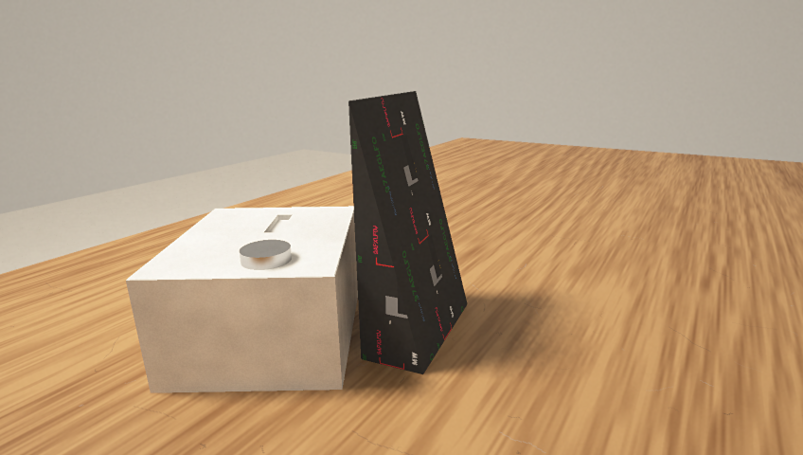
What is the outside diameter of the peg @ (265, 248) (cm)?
3 centimeters.

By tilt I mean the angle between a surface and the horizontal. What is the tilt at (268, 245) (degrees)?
0 deg.

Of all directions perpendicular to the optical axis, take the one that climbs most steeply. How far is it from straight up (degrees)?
19 deg.

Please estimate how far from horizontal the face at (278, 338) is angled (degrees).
90 deg.

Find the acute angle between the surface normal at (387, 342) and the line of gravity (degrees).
90 deg.

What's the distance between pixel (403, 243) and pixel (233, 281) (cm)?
9 centimeters.

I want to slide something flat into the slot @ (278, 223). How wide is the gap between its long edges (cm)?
1 centimeter.

